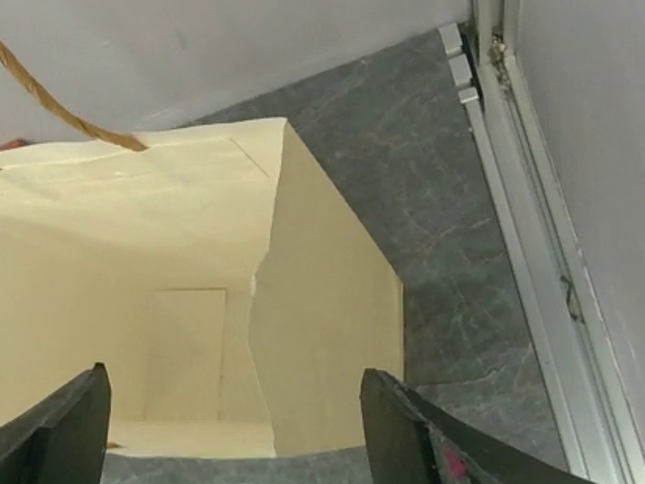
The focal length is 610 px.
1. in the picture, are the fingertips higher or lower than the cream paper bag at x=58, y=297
Lower.
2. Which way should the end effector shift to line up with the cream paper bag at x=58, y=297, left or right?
Left.
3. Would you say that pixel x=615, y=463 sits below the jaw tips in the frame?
Yes.
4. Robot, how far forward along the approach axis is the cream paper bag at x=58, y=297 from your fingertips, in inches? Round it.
7 in.
